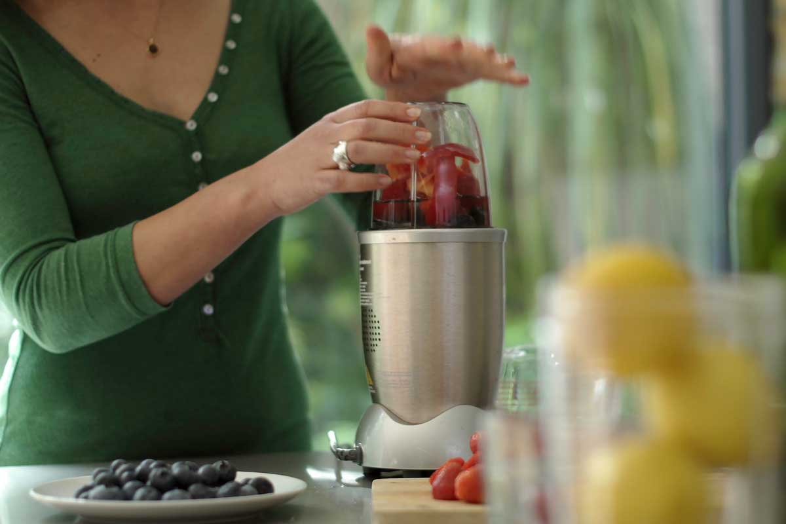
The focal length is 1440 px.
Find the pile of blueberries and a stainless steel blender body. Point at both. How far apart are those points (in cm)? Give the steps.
Pile of blueberries: pixel (168, 483), depth ~ 119.2 cm
Stainless steel blender body: pixel (432, 318), depth ~ 137.1 cm
Difference across the image ~ 25.7 cm
Depth difference = 137.1 - 119.2 = 17.9 cm
Straight-line distance = sqrt(difference across the image**2 + depth difference**2) = sqrt(25.7**2 + 17.9**2) = 31.3 cm
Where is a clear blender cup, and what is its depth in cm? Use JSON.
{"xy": [437, 176], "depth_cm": 139.1}
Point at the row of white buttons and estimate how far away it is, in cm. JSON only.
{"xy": [197, 154], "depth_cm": 158.6}
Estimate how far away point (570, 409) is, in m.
0.869
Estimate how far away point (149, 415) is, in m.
1.553
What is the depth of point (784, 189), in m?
0.917
